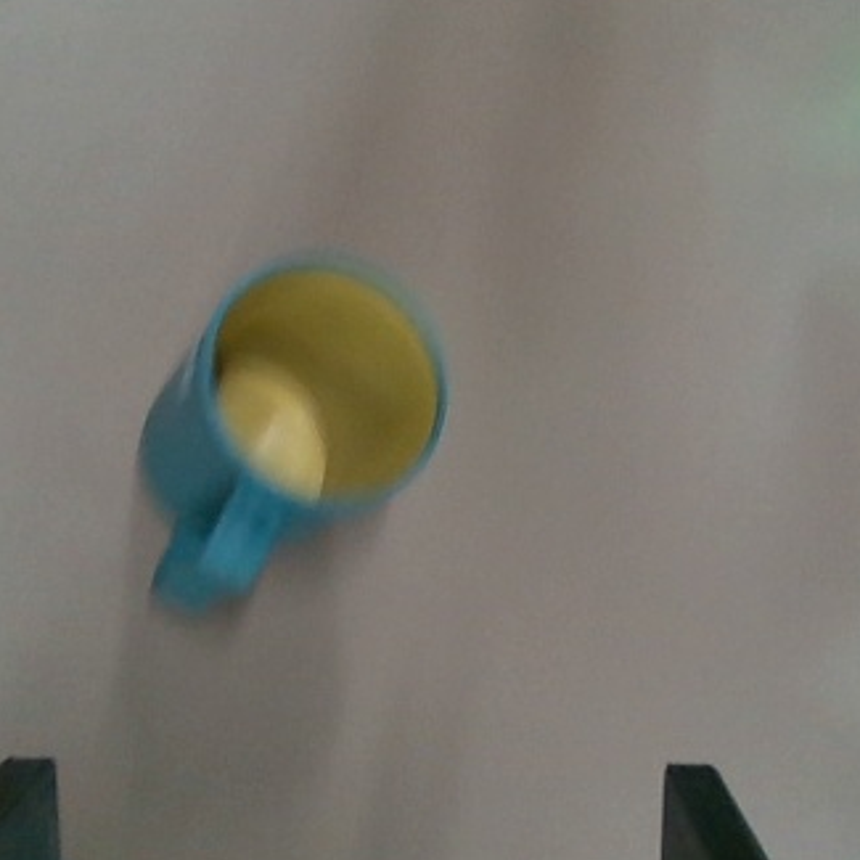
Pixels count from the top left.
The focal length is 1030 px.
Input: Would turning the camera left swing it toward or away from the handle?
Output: toward
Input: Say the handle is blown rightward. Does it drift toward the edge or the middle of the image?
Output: the middle
